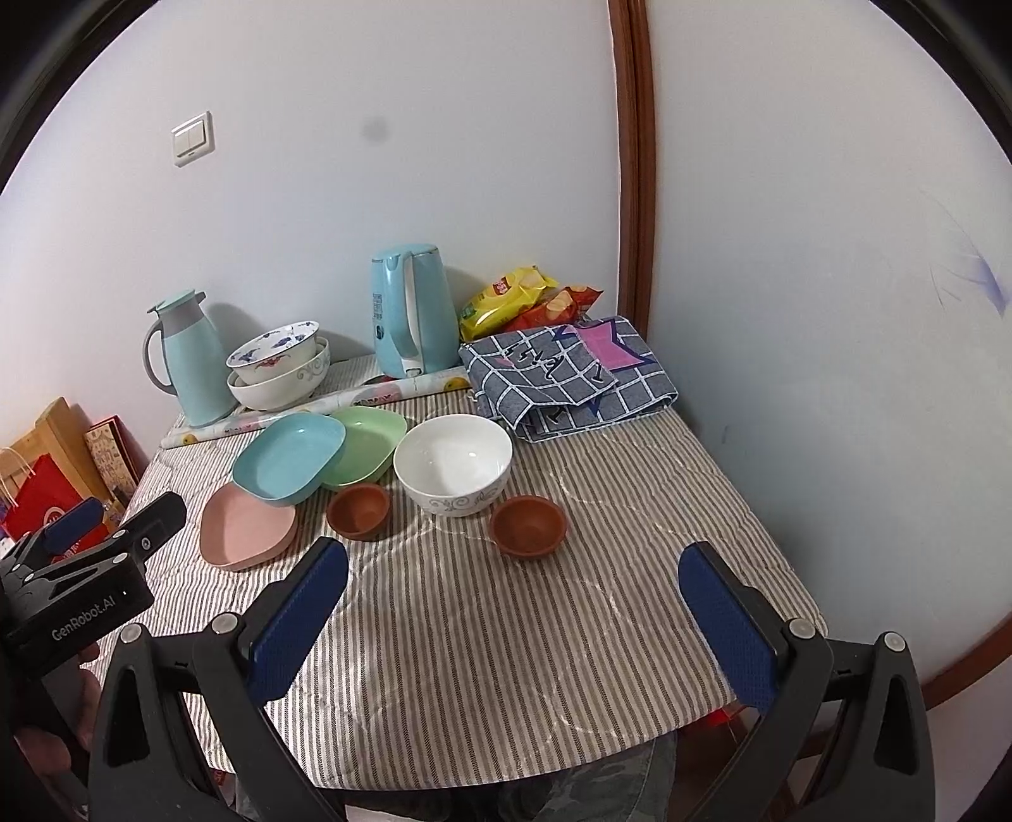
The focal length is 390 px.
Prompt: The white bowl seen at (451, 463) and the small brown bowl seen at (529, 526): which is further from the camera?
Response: I think the white bowl.

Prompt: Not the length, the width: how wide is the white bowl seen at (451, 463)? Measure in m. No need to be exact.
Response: 0.12 m or so.

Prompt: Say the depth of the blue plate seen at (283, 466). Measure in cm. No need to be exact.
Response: It's about 43 cm away.

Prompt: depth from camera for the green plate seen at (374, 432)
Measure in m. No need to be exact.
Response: About 0.52 m.

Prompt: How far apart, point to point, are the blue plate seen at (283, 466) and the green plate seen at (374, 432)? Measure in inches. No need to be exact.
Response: Roughly 6 in.

